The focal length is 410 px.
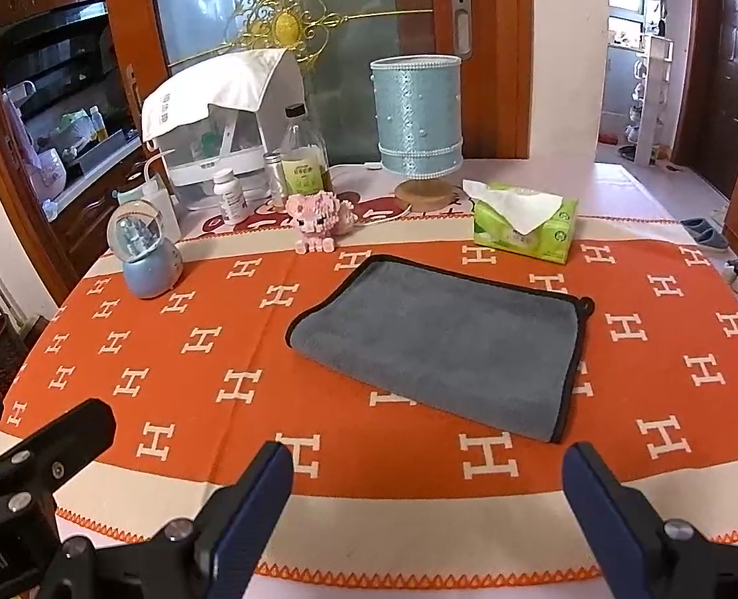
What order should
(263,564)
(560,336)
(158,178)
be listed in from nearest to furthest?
(263,564), (560,336), (158,178)

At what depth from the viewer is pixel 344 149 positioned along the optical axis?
896mm

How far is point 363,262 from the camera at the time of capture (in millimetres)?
565

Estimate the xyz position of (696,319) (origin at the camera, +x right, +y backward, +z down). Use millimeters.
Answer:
(405, -385, 16)

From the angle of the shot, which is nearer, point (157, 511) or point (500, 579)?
point (500, 579)

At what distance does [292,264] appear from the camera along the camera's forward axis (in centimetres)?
59.1

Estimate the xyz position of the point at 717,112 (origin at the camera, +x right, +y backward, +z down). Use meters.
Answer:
(2.496, -1.947, -1.515)

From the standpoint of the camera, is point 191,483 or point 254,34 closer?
point 191,483

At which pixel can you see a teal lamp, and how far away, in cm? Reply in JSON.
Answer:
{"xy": [420, 126], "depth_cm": 55.4}

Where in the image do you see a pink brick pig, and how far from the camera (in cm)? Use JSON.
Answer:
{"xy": [320, 218], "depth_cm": 57.8}

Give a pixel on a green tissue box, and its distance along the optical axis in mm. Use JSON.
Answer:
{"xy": [526, 225], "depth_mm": 472}

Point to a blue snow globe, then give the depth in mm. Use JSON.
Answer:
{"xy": [148, 252], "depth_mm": 557}

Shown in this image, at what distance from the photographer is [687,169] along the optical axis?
7.824 feet

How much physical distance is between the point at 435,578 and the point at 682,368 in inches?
13.28

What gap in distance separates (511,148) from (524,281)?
1.468 ft

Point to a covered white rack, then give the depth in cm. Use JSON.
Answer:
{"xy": [221, 112], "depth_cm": 67.0}

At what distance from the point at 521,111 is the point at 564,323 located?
0.541 m

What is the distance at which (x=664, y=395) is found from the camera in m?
0.322

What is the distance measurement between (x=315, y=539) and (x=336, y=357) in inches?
7.19

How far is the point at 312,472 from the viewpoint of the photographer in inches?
13.26

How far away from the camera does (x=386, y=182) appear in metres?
0.766

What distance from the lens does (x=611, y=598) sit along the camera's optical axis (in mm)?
200
